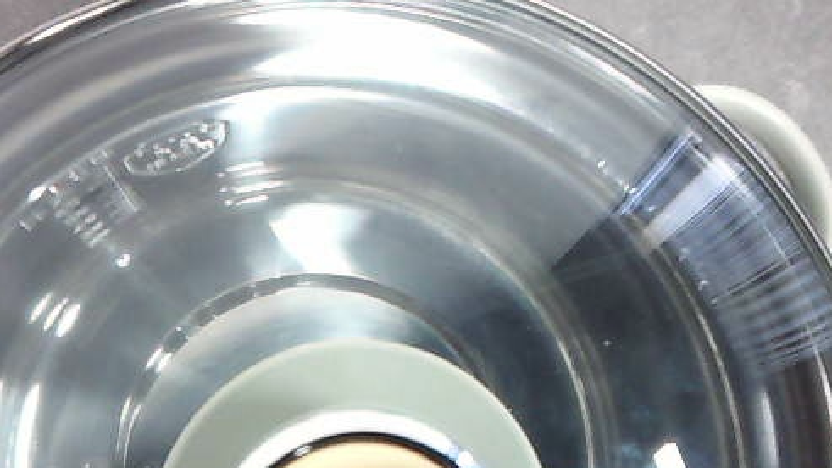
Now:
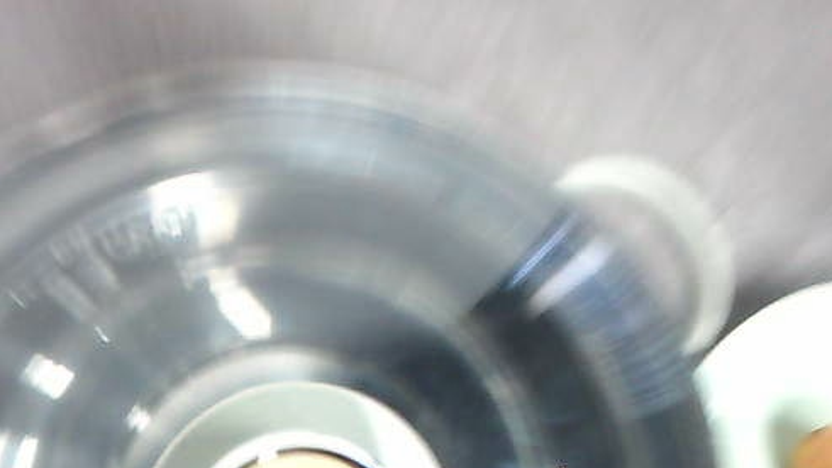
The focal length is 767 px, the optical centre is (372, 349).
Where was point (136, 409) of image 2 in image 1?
[155, 345]
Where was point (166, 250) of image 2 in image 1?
[197, 165]
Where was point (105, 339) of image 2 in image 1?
[120, 266]
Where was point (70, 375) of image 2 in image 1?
[79, 307]
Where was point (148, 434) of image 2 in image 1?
[165, 378]
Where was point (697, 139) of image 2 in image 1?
[783, 58]
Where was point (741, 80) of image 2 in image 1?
out of view
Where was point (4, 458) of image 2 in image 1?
[5, 406]
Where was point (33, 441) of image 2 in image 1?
[38, 386]
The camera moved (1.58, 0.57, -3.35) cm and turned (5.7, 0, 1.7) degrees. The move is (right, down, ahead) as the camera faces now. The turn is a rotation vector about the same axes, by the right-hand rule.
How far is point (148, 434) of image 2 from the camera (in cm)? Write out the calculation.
Match in image 1: (165, 378)
Lens distortion: small
With the camera's turn undone = (165, 378) rotated by (-5.7, 0, -1.7) degrees = (165, 461)
Disparity in y = 461 − 434 = 27 px
Pixels from centre = 461 − 349 = 112 px
Depth = (focal length × move down − pixels from centre × move ahead) / disparity = (767 × 0.57 − 112 × (-3.35)) / 27 = (437.19 − (-375.2)) / 27 = 812.39 / 27 = 30.1 cm
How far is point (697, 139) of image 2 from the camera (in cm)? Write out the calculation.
Match in image 1: (783, 58)
Lens distortion: small
With the camera's turn undone = (783, 58) rotated by (-5.7, 0, -1.7) degrees = (762, 131)
Disparity in x = 762 − 697 = 65 px
Pixels from centre = 762 − 372 = 390 px
Depth = (focal length × move right − pixels from centre × move ahead) / disparity = (767 × 1.58 − 390 × (-3.35)) / 65 = (1211.86 − (-1306.5)) / 65 = 2518.36 / 65 = 38.7 cm
